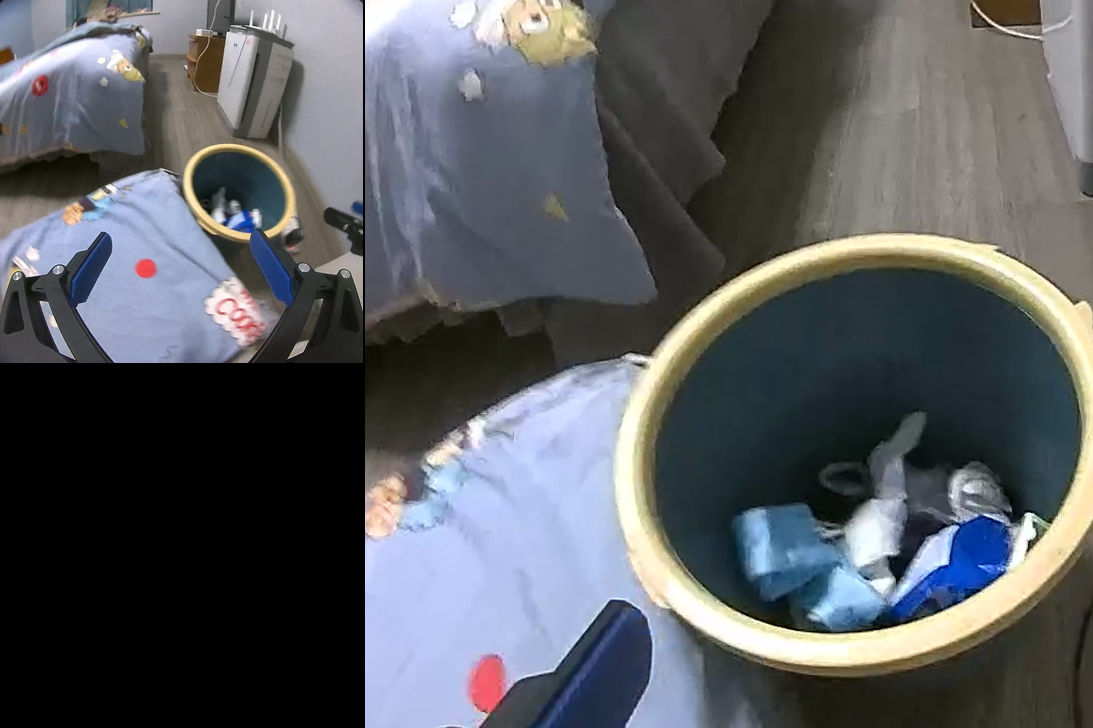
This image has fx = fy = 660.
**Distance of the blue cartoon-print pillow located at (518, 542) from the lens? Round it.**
approximately 38 centimeters

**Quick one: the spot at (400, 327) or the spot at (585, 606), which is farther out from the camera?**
the spot at (400, 327)

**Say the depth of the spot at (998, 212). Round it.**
approximately 77 centimeters

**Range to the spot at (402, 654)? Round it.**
approximately 38 centimeters

